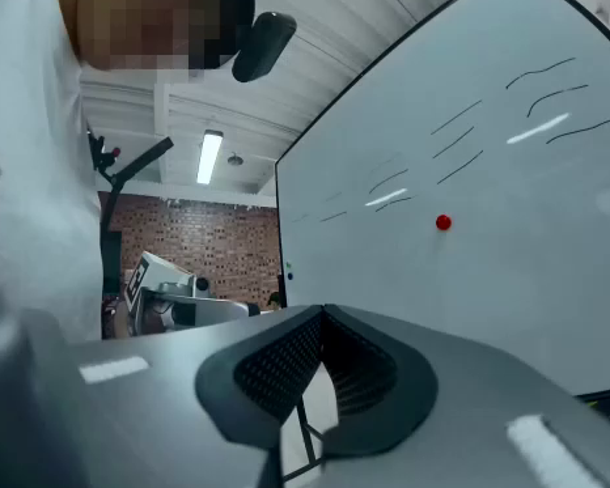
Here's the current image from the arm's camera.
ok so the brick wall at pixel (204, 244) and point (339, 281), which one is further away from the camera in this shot brick wall at pixel (204, 244)
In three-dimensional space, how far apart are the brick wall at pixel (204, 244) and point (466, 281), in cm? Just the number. 355.5
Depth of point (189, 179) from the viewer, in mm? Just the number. 3284
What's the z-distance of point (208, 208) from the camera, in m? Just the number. 3.345
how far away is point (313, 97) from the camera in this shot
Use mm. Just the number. 1796
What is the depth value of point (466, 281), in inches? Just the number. 11.6
